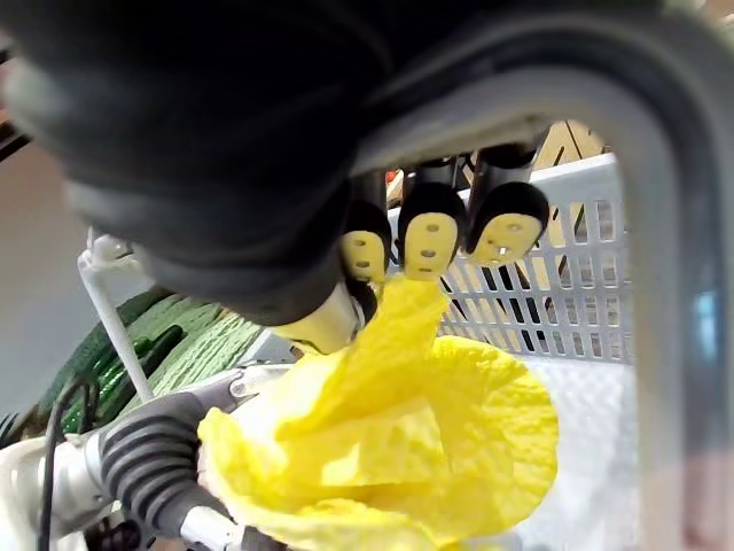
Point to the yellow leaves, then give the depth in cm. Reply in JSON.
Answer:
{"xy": [390, 449], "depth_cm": 13.8}

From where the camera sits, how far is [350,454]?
0.458 ft

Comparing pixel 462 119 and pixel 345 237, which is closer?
pixel 462 119

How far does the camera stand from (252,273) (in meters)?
0.067

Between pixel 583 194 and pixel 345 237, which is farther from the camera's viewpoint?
pixel 583 194

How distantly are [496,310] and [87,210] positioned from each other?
32.2 centimetres

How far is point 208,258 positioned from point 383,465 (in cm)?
11.2

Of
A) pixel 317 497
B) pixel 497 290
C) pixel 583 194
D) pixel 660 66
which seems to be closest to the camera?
pixel 660 66

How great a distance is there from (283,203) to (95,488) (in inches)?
10.18

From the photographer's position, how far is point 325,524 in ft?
0.425

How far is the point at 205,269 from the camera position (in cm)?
6.5

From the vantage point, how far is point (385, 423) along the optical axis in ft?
0.475

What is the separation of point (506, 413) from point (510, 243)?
91 millimetres

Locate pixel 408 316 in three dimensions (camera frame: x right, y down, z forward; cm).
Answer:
(2.2, 1.2, 14.9)

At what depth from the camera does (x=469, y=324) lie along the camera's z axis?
351mm

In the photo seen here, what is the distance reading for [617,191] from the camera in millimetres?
212

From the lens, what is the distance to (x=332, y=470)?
139mm

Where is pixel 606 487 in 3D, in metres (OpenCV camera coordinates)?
(0.182, 0.147, 0.252)
